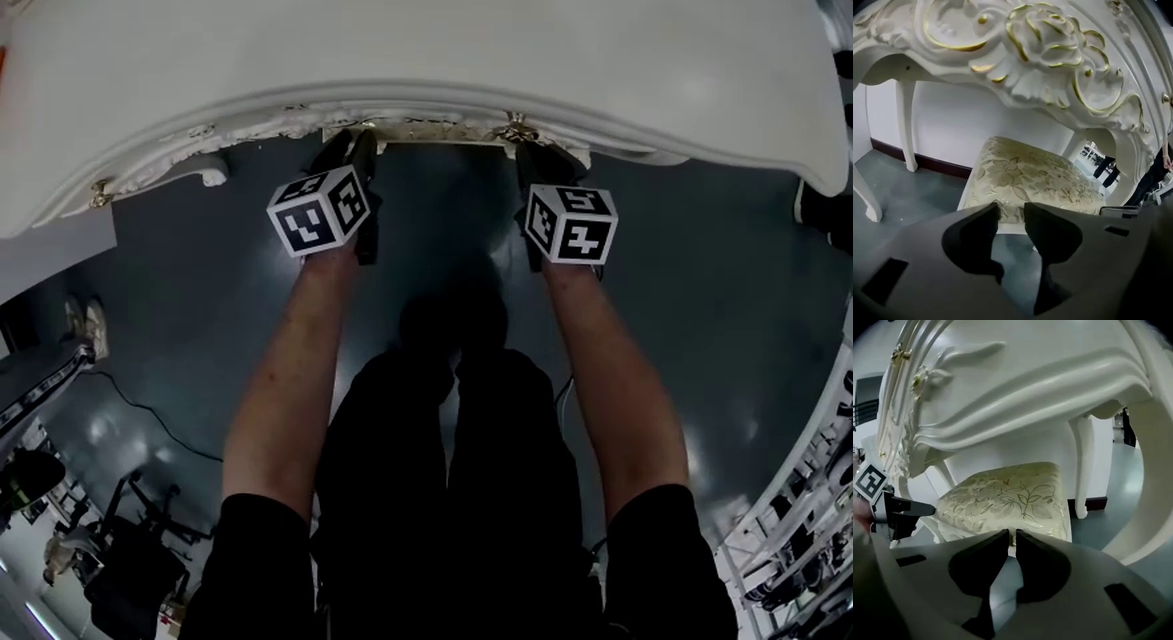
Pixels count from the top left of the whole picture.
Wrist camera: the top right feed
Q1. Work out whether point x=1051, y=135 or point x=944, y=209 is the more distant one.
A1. point x=1051, y=135

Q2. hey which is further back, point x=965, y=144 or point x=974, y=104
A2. point x=965, y=144

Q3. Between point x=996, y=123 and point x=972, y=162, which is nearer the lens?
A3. point x=996, y=123

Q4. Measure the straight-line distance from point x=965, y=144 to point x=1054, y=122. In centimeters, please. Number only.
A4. 50.7

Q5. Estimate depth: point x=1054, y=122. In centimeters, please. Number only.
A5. 47.9

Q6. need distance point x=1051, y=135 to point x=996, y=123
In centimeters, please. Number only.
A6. 31.9

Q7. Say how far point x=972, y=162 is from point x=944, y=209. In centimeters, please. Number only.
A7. 30.7

